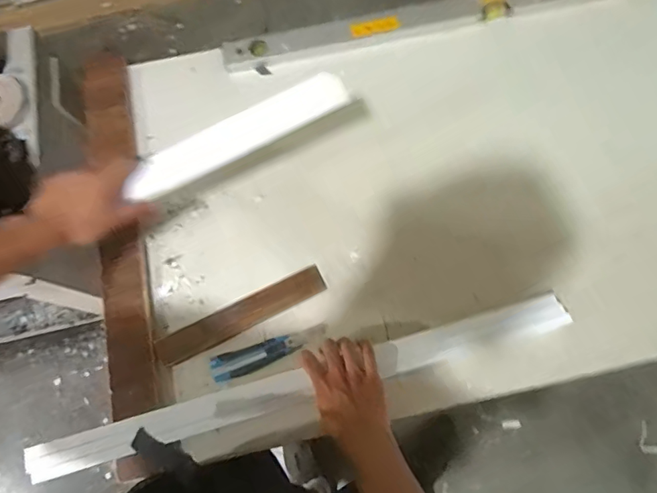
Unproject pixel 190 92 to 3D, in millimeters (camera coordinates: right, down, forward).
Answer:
(-238, -269, 859)

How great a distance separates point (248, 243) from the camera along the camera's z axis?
80.8cm

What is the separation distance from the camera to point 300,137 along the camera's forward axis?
827 mm

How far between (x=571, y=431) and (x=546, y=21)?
3.626 ft

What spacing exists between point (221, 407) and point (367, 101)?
1.788ft

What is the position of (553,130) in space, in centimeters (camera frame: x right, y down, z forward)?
(39.6, -20.4, 81.3)

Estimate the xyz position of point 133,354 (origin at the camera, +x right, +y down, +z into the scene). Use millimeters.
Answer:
(-289, 161, 739)

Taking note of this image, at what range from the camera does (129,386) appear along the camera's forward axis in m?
0.725

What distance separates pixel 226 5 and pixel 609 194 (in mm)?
1705

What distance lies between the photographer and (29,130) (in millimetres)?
1174

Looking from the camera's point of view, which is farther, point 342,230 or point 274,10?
point 274,10

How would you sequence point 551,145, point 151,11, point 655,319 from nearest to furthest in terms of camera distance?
point 655,319 → point 551,145 → point 151,11

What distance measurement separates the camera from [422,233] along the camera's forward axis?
795mm

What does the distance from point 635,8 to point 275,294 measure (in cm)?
82.8

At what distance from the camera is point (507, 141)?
814 millimetres

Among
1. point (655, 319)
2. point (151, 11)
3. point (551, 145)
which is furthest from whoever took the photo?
point (151, 11)

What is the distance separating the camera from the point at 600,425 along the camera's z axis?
1.305m

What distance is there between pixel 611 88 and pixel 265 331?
2.413 feet

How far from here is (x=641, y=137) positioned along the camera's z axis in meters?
0.804

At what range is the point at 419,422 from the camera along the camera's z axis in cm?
146.1

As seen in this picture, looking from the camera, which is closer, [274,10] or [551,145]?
[551,145]

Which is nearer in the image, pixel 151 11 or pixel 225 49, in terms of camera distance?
pixel 225 49

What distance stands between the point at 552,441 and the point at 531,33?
1.114 m
